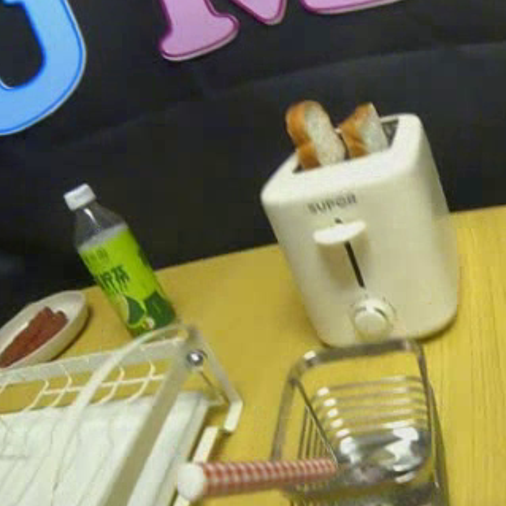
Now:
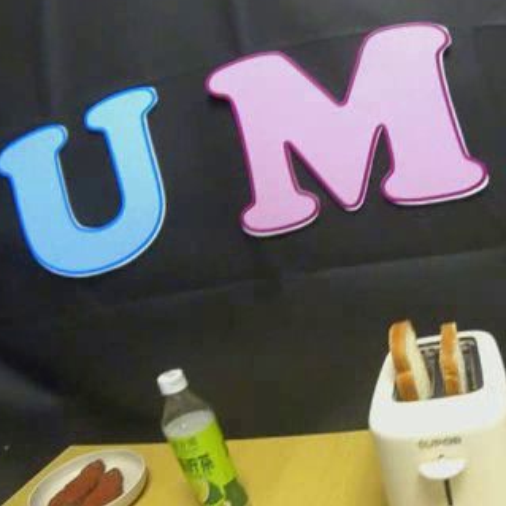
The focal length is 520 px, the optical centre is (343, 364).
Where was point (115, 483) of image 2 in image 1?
[57, 325]
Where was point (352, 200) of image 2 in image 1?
[272, 15]
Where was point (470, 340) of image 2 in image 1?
[393, 122]
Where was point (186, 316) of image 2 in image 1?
[115, 150]
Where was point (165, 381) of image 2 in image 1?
[72, 196]
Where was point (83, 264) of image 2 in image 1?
[12, 120]
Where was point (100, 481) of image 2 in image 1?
[45, 327]
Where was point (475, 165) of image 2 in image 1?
out of view
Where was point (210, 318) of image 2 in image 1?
[138, 147]
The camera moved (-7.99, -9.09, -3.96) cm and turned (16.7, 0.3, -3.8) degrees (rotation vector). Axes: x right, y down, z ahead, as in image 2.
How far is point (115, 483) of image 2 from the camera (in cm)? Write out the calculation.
Match in image 1: (57, 325)
Lens distortion: too large to triangulate
Depth by eye ≈ 68.5 cm
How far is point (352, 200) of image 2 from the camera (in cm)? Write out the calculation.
Match in image 1: (272, 15)
Lens distortion: too large to triangulate
Depth by eye ≈ 69.0 cm
